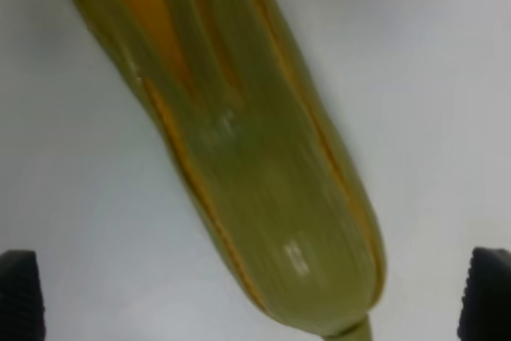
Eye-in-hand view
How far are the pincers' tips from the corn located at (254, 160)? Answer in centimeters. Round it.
5
